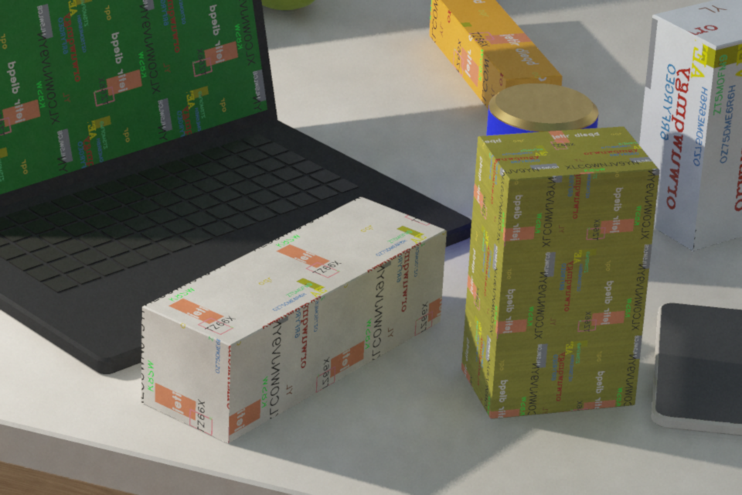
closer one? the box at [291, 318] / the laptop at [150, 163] box
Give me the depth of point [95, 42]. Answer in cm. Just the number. 189
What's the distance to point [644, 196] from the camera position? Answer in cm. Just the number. 161
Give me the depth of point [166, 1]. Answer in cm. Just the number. 193
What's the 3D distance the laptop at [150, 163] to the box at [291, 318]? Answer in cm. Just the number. 34
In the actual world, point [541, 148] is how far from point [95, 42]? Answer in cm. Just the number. 41
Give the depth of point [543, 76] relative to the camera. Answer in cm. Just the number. 203
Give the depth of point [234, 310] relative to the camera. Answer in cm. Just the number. 162
